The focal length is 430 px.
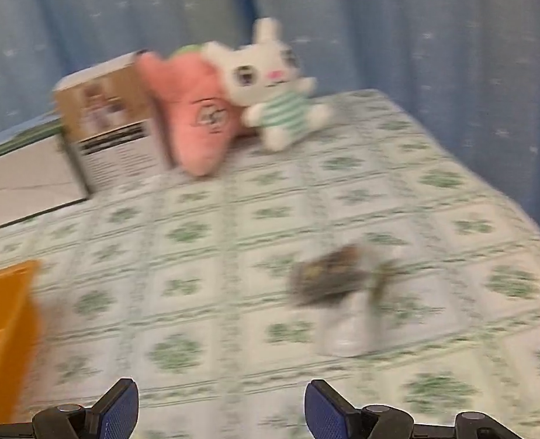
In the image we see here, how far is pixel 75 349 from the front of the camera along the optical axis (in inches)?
15.18

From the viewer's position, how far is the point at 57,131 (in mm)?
601

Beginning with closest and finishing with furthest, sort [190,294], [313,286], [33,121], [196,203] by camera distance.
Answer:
[313,286]
[190,294]
[196,203]
[33,121]

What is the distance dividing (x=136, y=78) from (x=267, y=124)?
20.0 centimetres

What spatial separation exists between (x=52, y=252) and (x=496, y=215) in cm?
55.3

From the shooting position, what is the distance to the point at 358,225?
1.493 ft

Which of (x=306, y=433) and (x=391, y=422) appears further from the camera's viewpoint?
(x=306, y=433)

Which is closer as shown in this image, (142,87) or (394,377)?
(394,377)

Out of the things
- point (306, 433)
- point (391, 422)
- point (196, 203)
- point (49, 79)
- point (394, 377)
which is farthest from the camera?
point (49, 79)

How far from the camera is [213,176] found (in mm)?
612

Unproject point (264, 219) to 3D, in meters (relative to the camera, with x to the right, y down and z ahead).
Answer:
(-0.006, 0.000, 0.496)

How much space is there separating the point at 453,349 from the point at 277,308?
15.6cm

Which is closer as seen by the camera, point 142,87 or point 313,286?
point 313,286

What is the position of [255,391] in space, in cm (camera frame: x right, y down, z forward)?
(-1.0, 12.8, 31.1)

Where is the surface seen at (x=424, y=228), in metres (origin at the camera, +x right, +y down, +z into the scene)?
(0.158, 0.005, 0.430)

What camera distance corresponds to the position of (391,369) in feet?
0.999

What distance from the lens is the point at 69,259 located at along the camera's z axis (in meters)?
0.519

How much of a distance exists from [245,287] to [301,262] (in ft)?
0.198

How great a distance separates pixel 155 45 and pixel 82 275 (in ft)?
1.866

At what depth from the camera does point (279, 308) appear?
1.249 feet

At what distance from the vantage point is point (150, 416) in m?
0.307

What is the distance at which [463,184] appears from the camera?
47.5cm

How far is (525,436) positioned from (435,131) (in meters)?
0.752
